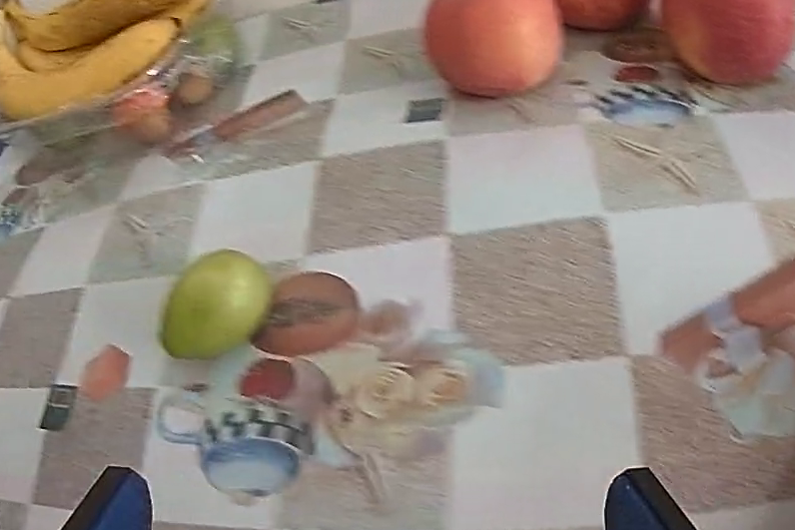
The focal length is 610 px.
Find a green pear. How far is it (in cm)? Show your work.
Location: (218, 302)
Endpoints: (177, 357), (252, 258)
Span in pixels = √((252 − 177)² + (357 − 258)²) = 124 px
True span ≈ 5.3 cm
Depth = focal length × true span / span in pixels = 610 × 5.3 / 124 = 26.1 cm
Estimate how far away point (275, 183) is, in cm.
31.8
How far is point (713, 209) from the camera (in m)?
0.229
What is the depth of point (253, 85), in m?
0.389
